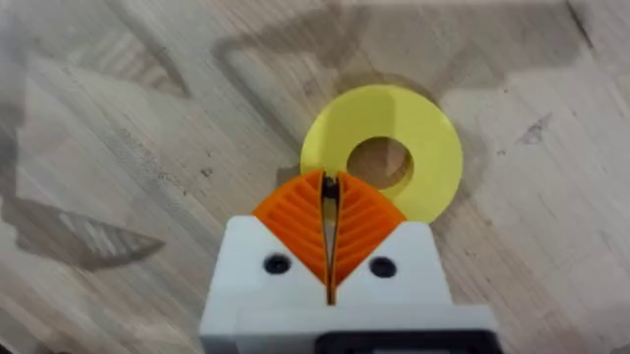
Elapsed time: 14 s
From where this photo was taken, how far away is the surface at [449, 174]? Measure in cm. ~19.7 cm
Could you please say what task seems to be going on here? The gripper seems to be reaching for, or has just released, a yellow ring on a wooden surface.
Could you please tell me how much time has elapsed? The elapsed time is 14 seconds.
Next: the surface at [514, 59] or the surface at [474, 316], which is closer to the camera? the surface at [474, 316]
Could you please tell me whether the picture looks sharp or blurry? The picture looks somewhat blurry and low in detail.
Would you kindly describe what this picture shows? A white gripper with orange ribbed fingers is positioned at the edge of a flat yellow ring that lies on a light wooden surface with shadows across it.
